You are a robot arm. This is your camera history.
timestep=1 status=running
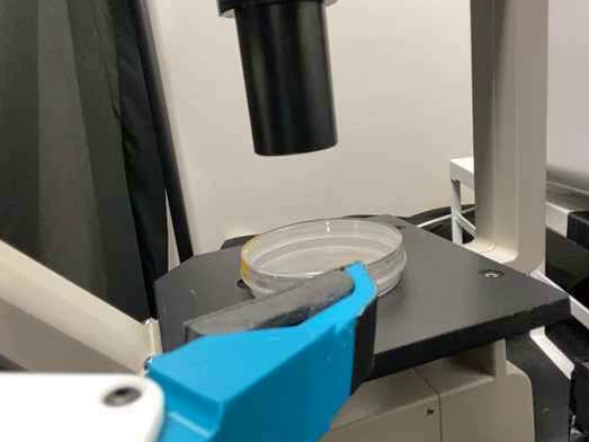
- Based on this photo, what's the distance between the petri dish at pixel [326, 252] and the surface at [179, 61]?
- 87.1 cm
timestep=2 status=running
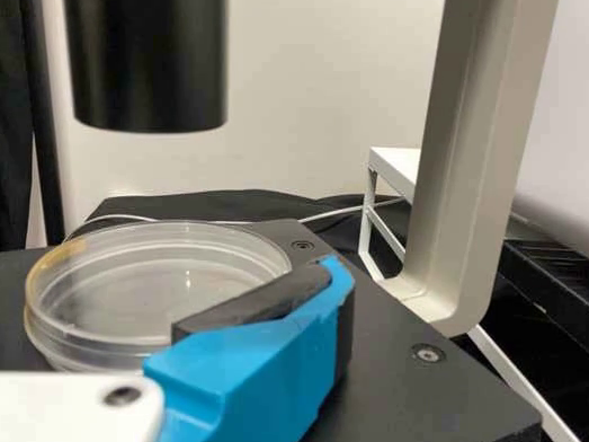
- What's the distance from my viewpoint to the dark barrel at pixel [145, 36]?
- 12.3 cm
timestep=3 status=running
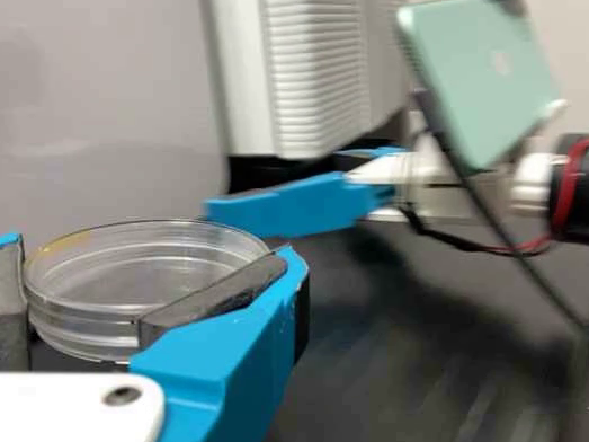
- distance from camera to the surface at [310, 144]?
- 50.7 cm
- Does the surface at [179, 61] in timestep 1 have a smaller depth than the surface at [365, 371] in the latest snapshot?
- no
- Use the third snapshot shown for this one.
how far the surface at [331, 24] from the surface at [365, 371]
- 36.1 cm
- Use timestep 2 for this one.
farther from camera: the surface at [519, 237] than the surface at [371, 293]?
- yes
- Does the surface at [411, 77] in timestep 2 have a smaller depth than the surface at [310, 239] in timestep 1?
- no
